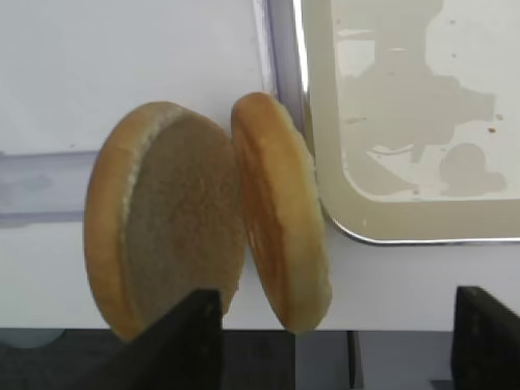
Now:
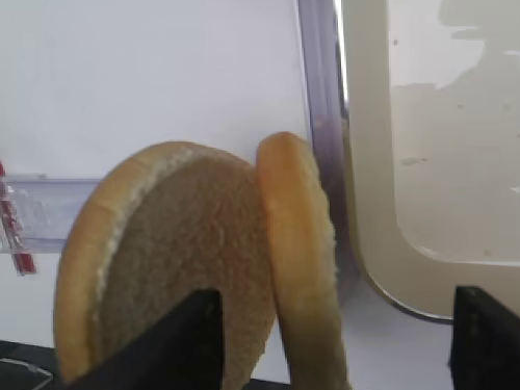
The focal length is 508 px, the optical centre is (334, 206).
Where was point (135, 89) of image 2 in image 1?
[99, 66]
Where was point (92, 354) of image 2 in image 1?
[121, 268]
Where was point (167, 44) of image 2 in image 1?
[132, 23]
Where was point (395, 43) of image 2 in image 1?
[338, 22]
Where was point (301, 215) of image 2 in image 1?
[288, 147]
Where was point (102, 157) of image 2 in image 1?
[64, 131]
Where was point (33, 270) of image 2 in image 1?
out of view
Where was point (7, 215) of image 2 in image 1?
out of view
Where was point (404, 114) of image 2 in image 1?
[346, 81]
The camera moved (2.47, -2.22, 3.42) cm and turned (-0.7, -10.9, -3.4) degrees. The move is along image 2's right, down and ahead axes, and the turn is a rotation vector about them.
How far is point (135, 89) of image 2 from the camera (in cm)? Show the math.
Same point in image 1: (99, 66)
Lens distortion: small
Without the rotation = (99, 66) rotated by (0.7, 10.9, 3.4) degrees = (216, 58)
Shift in x = 216 - 135 = 81 px
Pixels from centre = 216 - 334 = -118 px
Depth = (focal length · move right - pixels from centre · move ahead) / shift = (508 · 2.47 - (-118) · 3.42) / 81 = (1254.76 - (-403.56)) / 81 = 1658.32 / 81 = 20.5 cm
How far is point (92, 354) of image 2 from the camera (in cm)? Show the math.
Same point in image 1: (121, 268)
Lens distortion: small
Without the rotation = (121, 268) rotated by (0.7, 10.9, 3.4) degrees = (225, 249)
Shift in x = 225 - 92 = 133 px
Pixels from centre = 225 - 334 = -109 px
Depth = (focal length · move right - pixels from centre · move ahead) / shift = (508 · 2.47 - (-109) · 3.42) / 133 = (1254.76 - (-372.78)) / 133 = 1627.54 / 133 = 12.2 cm
